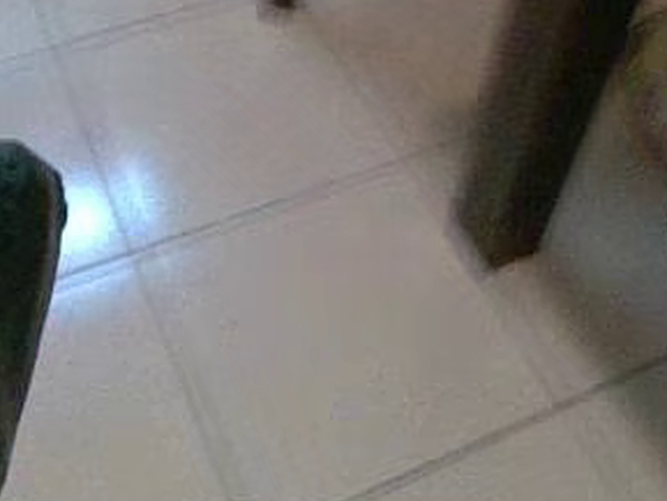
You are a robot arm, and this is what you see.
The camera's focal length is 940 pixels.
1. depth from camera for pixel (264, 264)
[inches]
34.0
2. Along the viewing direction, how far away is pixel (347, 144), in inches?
36.6
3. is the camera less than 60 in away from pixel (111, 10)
yes
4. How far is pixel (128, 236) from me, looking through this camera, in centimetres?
87.2
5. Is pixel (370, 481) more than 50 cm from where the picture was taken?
yes
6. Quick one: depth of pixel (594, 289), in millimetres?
862
